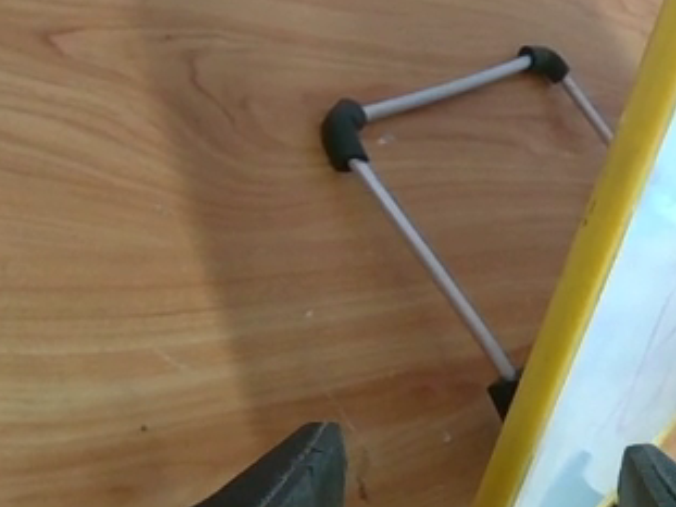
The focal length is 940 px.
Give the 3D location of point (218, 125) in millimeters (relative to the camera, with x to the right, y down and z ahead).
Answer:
(-32, -35, 276)

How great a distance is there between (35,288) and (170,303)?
0.033 meters

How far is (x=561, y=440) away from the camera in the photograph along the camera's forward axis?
163mm

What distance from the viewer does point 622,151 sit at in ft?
0.415

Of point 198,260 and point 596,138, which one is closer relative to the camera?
point 198,260

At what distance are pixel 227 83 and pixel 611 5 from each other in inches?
10.74

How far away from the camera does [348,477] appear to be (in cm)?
24.9

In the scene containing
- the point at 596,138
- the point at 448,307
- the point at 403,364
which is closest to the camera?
the point at 403,364

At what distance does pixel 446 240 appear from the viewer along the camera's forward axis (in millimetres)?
317

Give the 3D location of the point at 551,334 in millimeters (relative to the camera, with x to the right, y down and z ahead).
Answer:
(33, 12, 141)

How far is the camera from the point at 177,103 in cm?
27.0

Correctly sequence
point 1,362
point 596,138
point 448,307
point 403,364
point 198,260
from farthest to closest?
point 596,138 > point 448,307 > point 403,364 > point 198,260 > point 1,362

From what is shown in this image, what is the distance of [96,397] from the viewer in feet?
0.712

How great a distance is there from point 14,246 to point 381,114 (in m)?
0.138

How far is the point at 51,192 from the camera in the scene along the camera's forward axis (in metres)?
0.233

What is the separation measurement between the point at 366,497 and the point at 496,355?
7.3cm

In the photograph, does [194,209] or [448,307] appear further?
[448,307]

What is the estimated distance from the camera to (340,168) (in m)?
0.297

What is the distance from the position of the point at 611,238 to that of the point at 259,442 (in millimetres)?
130

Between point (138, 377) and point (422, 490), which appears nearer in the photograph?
point (138, 377)

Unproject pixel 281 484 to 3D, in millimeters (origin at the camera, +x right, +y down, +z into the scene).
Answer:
(-7, 29, 117)

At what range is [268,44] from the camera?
304 millimetres

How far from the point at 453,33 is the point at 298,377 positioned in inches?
6.97
